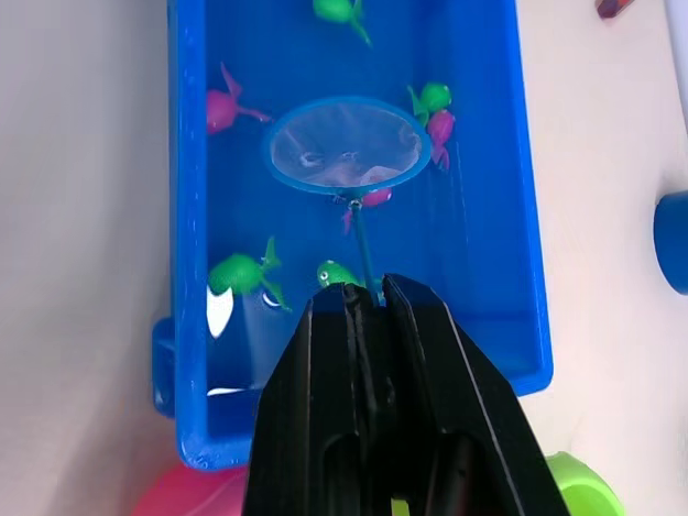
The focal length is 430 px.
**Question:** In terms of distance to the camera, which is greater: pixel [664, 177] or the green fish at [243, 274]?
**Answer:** Pixel [664, 177]

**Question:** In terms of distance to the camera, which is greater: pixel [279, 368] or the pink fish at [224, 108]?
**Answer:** The pink fish at [224, 108]

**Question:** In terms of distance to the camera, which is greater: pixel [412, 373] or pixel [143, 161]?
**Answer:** Pixel [143, 161]

